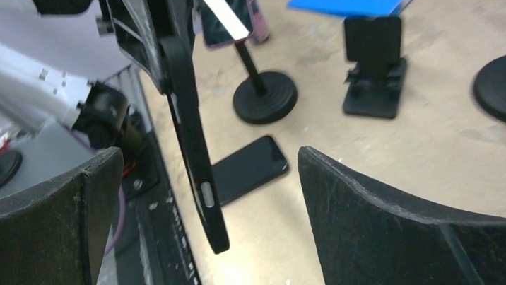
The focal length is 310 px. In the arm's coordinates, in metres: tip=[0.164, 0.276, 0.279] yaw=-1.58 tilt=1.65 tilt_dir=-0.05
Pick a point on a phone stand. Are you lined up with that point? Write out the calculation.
Phone stand: pixel (264, 97)
Going straight down, the gripper lands: below the image
Gap right in the image: about -0.012 m
Gap up in the image: about 0.284 m
Image right, in the arm's axes = (cos(yaw), sin(yaw)) = (cos(-1.58), sin(-1.58)) = (-0.009, -1.000)
Image up, in the arm's axes = (-sin(yaw), cos(yaw)) = (1.000, -0.009)
Move = gap right * image right + gap up * image up = -0.012 * (-0.009, -1.000) + 0.284 * (1.000, -0.009) = (0.284, 0.009) m
Goal = tip + move = (0.164, 0.276) + (0.284, 0.009) = (0.448, 0.285) m
Length of the move = sqrt(0.284^2 + 0.009^2) = 0.284 m
Lined up (within 0.02 m)? 0.284 >= 0.02, so no
